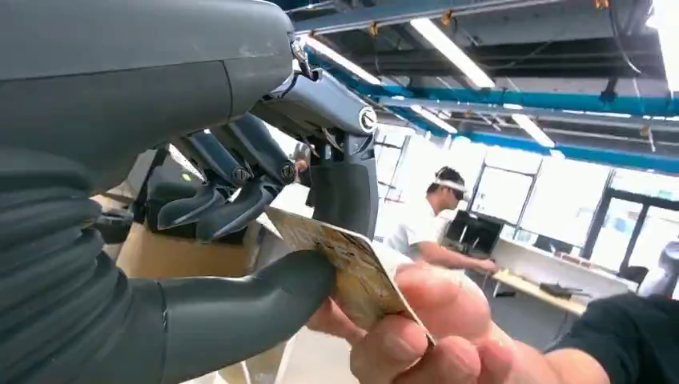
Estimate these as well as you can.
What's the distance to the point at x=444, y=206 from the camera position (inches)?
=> Roughly 85.4 inches.
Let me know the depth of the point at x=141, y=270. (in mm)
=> It's about 712 millimeters away.
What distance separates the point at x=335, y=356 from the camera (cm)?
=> Depth: 48.8 centimeters.
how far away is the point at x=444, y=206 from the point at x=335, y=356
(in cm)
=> It comes to 180.5 centimeters.
